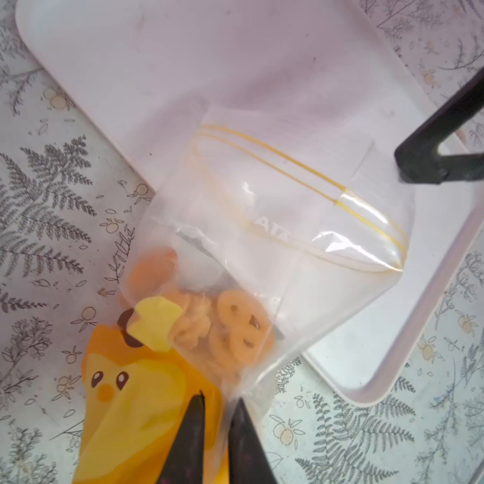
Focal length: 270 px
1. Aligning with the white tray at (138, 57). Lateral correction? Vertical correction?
left by 61 millimetres; up by 118 millimetres
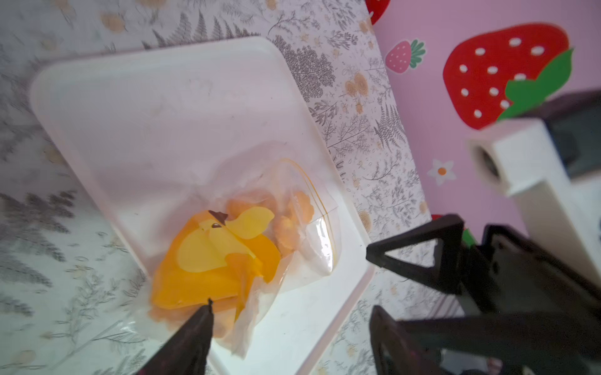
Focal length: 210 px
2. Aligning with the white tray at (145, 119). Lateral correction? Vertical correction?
left by 145 millimetres; up by 57 millimetres
